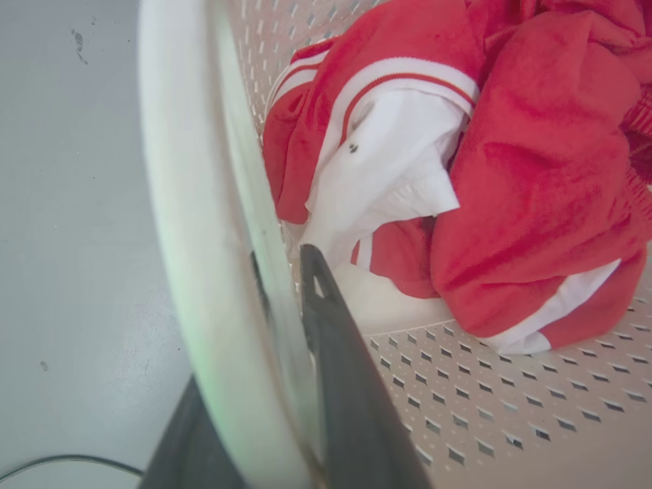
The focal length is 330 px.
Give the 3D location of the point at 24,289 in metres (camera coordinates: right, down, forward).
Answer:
(-0.380, 0.058, 0.381)

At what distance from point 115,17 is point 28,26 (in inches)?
4.13

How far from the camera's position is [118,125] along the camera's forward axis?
38.1 cm

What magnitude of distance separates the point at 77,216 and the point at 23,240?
2.96 inches

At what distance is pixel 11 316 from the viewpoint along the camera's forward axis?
1.241ft

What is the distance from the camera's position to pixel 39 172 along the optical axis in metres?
0.370

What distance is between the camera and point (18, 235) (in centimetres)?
37.5

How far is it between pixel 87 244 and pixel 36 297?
3.75 inches

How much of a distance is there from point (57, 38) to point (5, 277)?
303 millimetres

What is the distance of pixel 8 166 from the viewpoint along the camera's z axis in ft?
1.188

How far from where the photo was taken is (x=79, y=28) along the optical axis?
1.167 ft

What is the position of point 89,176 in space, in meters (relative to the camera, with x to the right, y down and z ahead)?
(-0.292, -0.084, 0.381)

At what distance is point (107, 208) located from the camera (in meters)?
0.388

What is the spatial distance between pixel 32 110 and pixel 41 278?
209mm

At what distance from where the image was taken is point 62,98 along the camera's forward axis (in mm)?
364

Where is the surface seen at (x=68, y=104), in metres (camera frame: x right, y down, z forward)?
(-0.312, -0.170, 0.367)

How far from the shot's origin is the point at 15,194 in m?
0.368
